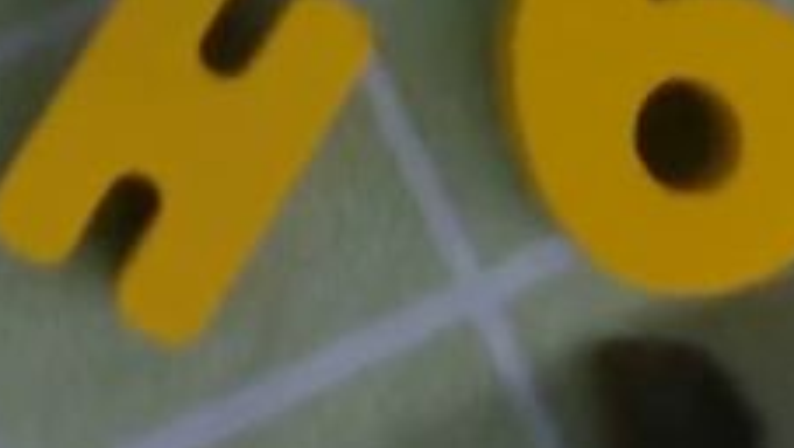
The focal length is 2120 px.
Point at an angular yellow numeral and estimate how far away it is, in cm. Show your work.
Position in the image: (183, 120)
Edge pixels: (77, 62), (286, 196)
Size in the image = sqrt((286 - 77)^2 + (196 - 62)^2) = 248 px
True size: about 2.1 cm
Distance from the camera = focal length * true size / size in the image = 2120 * 2.1 / 248 = 18.0 cm
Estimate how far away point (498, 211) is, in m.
0.19
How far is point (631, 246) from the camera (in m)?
0.18
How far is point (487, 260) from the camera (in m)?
0.19
